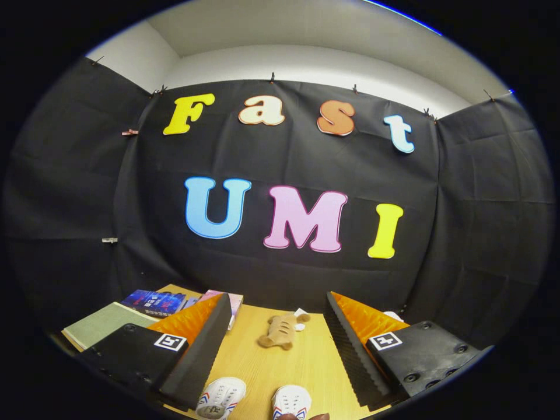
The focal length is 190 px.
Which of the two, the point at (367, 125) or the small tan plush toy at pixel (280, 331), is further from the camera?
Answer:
the point at (367, 125)
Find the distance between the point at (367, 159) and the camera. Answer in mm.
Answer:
859 mm
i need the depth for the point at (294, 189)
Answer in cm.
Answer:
86.6 cm
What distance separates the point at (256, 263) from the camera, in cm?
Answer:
87.1 cm
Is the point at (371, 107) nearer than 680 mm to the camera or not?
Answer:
nope
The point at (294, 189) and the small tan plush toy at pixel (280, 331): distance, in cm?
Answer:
67.2 cm
